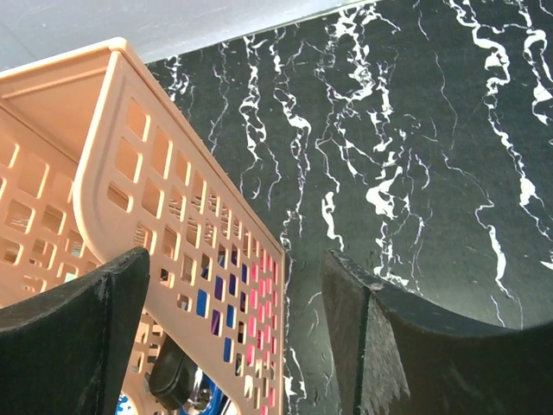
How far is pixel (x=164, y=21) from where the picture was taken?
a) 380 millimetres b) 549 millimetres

b)

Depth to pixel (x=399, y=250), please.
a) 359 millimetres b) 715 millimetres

a)

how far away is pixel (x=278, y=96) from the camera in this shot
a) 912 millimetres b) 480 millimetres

b)

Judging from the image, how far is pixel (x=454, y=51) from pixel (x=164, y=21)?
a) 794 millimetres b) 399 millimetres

b)

